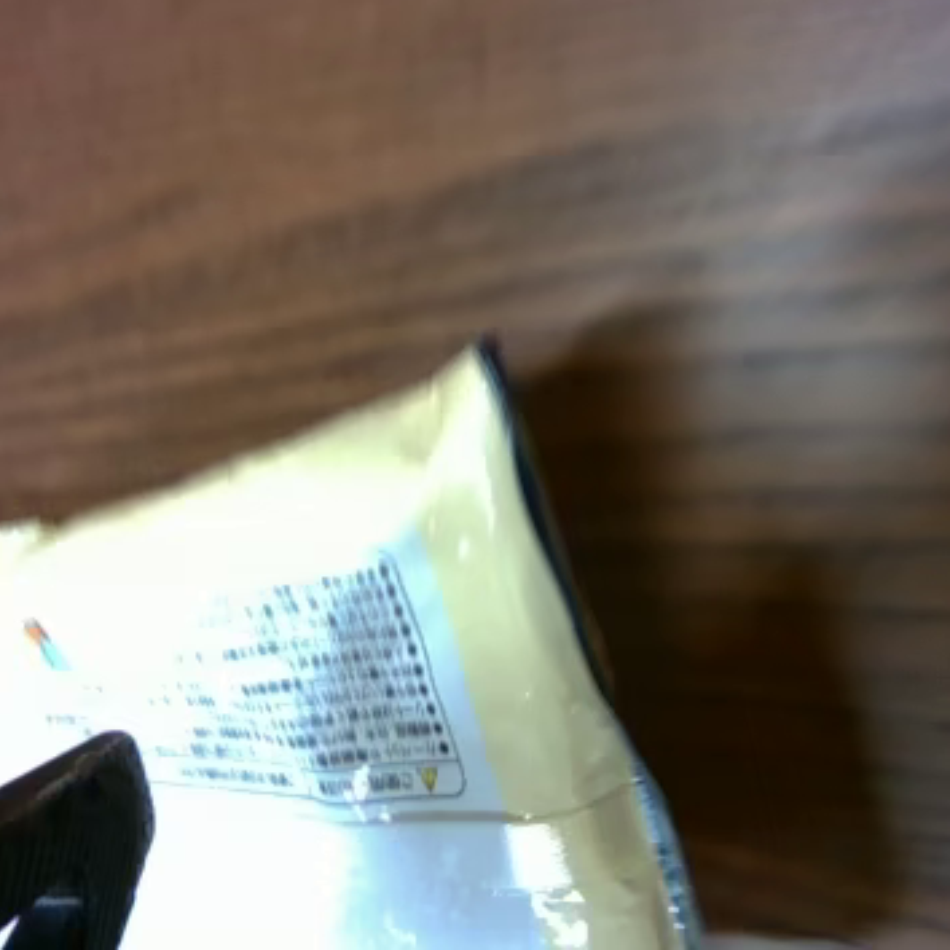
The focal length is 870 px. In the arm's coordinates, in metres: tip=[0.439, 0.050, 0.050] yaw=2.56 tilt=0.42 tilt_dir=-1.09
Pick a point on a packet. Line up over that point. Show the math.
Packet: pixel (299, 615)
Going straight down, the gripper lands at: (688, 599)
Offset right in the image ≈ -0.052 m
Offset up in the image ≈ 0.001 m
Image right, in the arm's axes = (cos(yaw), sin(yaw)) = (cos(2.56), sin(2.56)) = (-0.836, 0.549)
Image up, in the arm's axes = (-sin(yaw), cos(yaw)) = (-0.549, -0.836)
Move = offset right * image right + offset up * image up = -0.052 * (-0.836, 0.549) + 0.001 * (-0.549, -0.836) = (0.043, -0.029) m
Target = tip + move = (0.439, 0.050) + (0.043, -0.029) = (0.482, 0.021) m
Length of the move = sqrt(0.043^2 + (-0.029)^2) = 0.052 m
Already lined up (within 0.02 m)? 0.052 >= 0.02, so no
